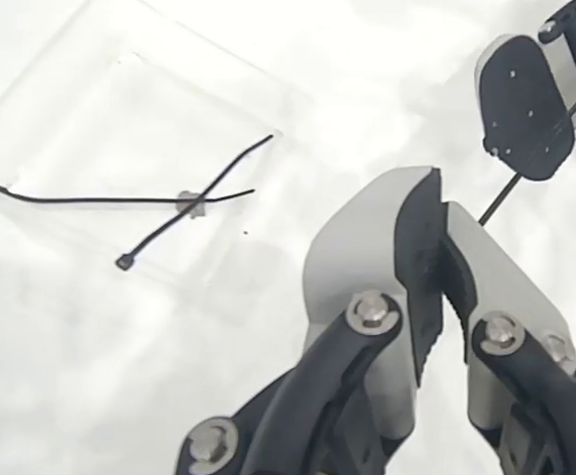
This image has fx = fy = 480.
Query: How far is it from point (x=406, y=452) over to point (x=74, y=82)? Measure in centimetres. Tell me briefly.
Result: My estimate is 23.1 cm.
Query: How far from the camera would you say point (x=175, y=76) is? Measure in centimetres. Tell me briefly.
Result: 24.9 cm or so.
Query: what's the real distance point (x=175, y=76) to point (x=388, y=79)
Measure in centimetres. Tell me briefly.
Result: ~11.4 cm
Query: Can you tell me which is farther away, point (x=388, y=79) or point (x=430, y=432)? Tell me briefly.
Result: Point (x=388, y=79), by depth.
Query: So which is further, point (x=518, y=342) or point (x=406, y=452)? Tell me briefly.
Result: That's point (x=406, y=452).
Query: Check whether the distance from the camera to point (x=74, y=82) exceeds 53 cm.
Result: no
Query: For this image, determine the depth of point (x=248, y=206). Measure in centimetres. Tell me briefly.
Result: Point (x=248, y=206) sits about 24.4 cm away.
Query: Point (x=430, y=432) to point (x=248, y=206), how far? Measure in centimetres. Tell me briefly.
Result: They're about 14.5 cm apart.
